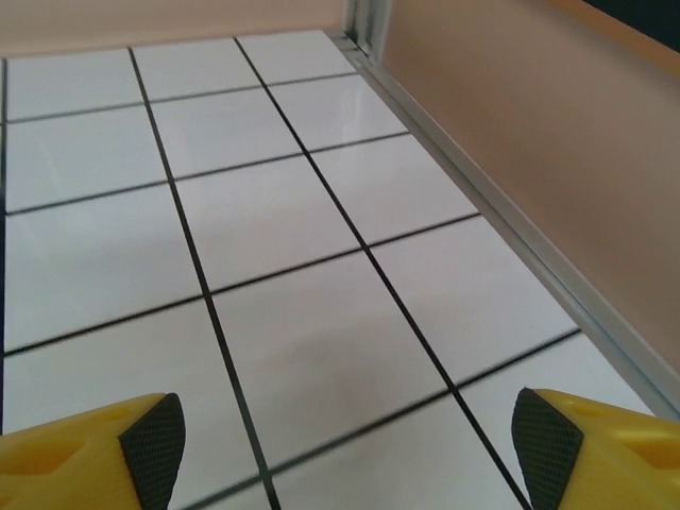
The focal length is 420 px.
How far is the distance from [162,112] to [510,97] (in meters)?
0.28

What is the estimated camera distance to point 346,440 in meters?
0.20

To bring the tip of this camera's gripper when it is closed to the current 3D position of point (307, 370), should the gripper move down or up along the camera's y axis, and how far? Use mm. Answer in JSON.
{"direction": "down", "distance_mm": 22}

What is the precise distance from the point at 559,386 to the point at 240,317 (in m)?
0.18

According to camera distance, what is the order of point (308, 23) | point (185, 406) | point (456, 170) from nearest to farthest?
1. point (185, 406)
2. point (456, 170)
3. point (308, 23)

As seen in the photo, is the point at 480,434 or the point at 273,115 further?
the point at 273,115

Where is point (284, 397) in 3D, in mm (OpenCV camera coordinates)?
(-27, 68, 205)

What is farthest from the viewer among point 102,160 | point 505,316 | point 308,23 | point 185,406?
point 308,23

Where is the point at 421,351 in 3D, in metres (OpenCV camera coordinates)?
(0.044, 0.050, 0.229)

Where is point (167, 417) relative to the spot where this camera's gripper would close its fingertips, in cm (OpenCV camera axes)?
(-3.8, -0.2, -0.6)

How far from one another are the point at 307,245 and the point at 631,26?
0.767 ft

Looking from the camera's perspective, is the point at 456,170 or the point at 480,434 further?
the point at 456,170

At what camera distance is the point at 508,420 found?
0.688ft

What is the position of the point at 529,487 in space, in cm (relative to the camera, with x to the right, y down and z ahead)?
(4.0, 4.8, 8.7)

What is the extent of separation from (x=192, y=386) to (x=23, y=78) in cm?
31.8

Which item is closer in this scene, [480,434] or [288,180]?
[480,434]

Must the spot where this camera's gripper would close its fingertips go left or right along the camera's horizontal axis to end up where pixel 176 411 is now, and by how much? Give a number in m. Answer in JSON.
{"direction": "left", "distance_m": 0.038}

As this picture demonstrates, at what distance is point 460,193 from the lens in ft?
1.03

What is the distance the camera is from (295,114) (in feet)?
1.16

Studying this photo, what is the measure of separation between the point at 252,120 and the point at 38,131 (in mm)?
156

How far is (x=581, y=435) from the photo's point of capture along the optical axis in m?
0.07

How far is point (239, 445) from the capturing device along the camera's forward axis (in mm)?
189

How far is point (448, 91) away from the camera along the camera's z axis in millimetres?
391

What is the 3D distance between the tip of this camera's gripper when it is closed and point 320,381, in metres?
0.12

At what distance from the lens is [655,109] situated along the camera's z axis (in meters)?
0.24

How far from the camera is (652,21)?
0.776ft

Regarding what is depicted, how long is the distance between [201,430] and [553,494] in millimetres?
157
